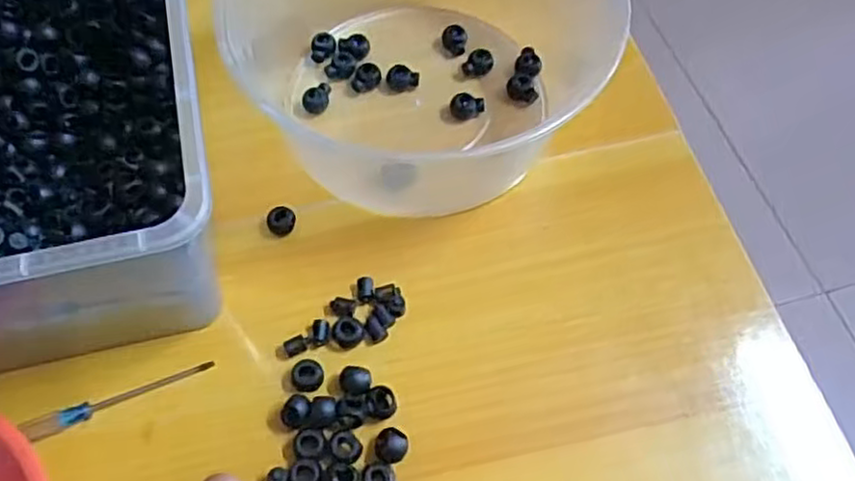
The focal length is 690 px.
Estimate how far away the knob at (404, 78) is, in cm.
48.2
